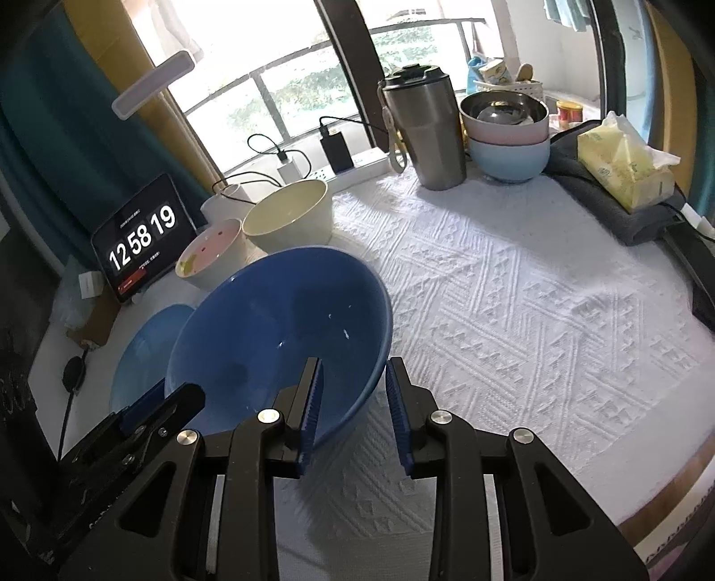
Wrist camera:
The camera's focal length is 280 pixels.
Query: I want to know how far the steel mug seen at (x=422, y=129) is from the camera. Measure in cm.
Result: That's 28.1 cm.
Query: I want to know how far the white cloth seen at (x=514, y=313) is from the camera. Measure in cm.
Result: That's 19.8 cm.
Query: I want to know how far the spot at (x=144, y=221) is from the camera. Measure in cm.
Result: That's 42.1 cm.
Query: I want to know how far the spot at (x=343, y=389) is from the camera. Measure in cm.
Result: That's 19.6 cm.
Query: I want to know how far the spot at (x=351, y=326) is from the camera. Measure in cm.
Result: That's 20.8 cm.
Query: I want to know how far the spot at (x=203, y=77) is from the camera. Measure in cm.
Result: That's 124.4 cm.
